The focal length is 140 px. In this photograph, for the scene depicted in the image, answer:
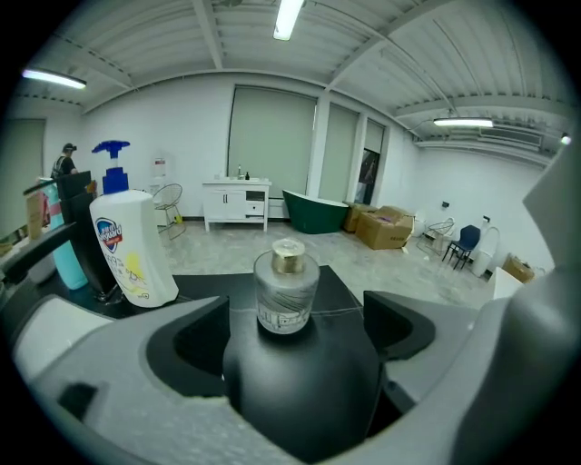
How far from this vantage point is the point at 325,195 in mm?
2981

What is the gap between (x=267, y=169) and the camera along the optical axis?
2.437 m

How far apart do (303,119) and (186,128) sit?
7.051 feet

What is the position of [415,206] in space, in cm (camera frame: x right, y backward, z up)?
(367.9, -333.5, 70.4)

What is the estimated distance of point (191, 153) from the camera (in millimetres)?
1858

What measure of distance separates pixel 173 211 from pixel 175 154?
3.333 ft

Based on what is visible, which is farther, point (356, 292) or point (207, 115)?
point (207, 115)

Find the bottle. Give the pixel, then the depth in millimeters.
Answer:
(286, 292), 113 millimeters

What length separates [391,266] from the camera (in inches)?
64.54

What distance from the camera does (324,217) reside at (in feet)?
7.384

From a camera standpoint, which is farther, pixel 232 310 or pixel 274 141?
pixel 274 141

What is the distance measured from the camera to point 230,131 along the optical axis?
79.18 inches

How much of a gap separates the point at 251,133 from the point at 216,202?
142.4cm

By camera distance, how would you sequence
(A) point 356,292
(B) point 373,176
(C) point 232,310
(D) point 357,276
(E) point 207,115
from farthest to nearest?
(B) point 373,176 → (E) point 207,115 → (D) point 357,276 → (A) point 356,292 → (C) point 232,310

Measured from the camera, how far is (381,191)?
3128 mm

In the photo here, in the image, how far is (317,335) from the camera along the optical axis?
134 millimetres

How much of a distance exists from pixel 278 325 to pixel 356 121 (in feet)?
12.470

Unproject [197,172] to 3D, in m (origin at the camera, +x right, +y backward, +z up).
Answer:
(-1.698, -2.009, 1.014)
